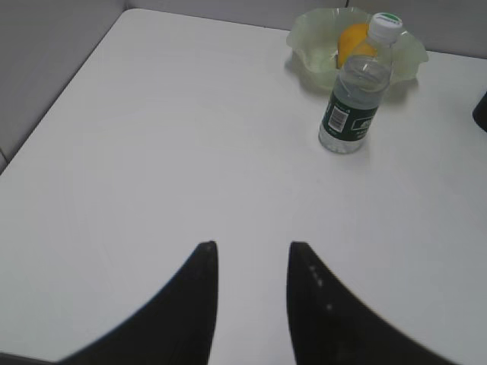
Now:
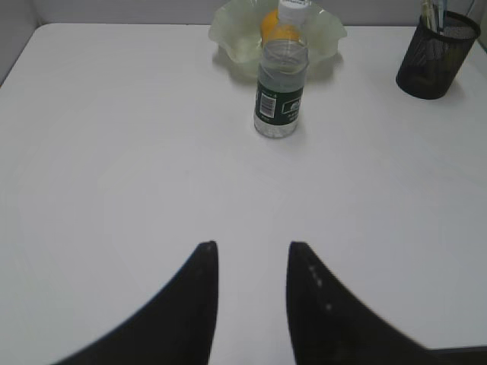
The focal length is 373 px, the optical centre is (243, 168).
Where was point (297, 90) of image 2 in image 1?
[371, 109]
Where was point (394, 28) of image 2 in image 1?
[477, 60]
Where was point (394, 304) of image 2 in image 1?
[442, 346]
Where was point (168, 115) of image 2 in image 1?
[235, 113]
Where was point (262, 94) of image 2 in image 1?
[335, 107]
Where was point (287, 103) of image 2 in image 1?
[358, 120]
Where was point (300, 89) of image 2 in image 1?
[374, 108]
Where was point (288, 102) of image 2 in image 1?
[360, 119]
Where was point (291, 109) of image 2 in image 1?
[361, 127]
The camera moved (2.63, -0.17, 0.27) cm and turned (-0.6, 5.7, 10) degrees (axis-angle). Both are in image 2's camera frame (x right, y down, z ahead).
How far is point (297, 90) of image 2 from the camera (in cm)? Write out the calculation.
Same point in image 1: (371, 109)
Lens distortion: small
Corrected for the turn = (371, 109) rotated by (0.6, -5.7, -10) degrees = (319, 89)
Disparity in x = 319 - 297 = 22 px
Pixels from centre = 319 - 243 = 76 px
Depth = (focal length * move right - pixels from centre * move ahead) / disparity = (373 * 2.63 - 76 * 0.27) / 22 = (980.99 - 20.52) / 22 = 960.47 / 22 = 43.7 cm
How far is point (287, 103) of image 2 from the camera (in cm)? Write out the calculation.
Same point in image 1: (358, 120)
Lens distortion: small
Corrected for the turn = (358, 120) rotated by (0.6, -5.7, -10) degrees = (309, 102)
Disparity in x = 309 - 287 = 22 px
Pixels from centre = 309 - 243 = 66 px
Depth = (focal length * move right - pixels from centre * move ahead) / disparity = (373 * 2.63 - 66 * 0.27) / 22 = (980.99 - 17.82) / 22 = 963.17 / 22 = 43.8 cm
